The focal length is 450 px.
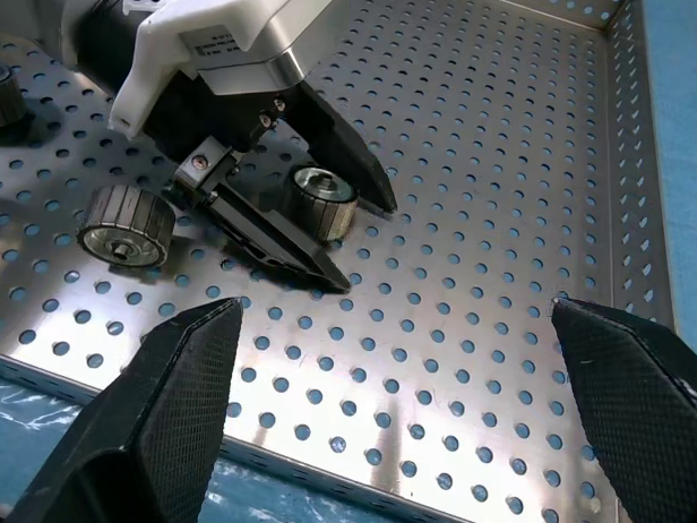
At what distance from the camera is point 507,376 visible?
0.203m

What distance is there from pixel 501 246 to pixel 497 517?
0.133 meters

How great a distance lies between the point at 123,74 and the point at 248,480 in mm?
160

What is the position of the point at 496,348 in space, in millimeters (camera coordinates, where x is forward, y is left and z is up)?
(210, -70, -41)

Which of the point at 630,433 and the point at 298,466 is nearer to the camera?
the point at 630,433

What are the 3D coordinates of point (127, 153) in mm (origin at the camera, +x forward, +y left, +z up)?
(235, 118, 58)

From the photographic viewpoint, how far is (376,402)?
18.6cm

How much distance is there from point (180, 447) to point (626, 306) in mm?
232

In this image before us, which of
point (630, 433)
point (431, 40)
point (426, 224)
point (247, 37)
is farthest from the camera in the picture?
point (431, 40)

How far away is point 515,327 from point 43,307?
213mm

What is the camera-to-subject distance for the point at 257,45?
125mm

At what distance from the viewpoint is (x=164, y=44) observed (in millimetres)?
139

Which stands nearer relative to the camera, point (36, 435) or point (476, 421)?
point (36, 435)

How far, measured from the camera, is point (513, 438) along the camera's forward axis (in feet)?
0.615

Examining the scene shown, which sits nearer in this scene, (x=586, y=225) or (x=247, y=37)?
(x=247, y=37)

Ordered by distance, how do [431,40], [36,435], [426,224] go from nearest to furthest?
[36,435] < [426,224] < [431,40]

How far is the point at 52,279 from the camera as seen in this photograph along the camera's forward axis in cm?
19.0

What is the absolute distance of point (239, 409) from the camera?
0.175 m

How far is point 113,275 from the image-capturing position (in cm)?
19.5

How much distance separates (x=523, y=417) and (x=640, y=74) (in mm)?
257

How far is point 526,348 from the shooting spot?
0.696 ft

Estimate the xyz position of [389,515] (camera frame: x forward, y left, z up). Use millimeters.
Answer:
(171, -16, -99)
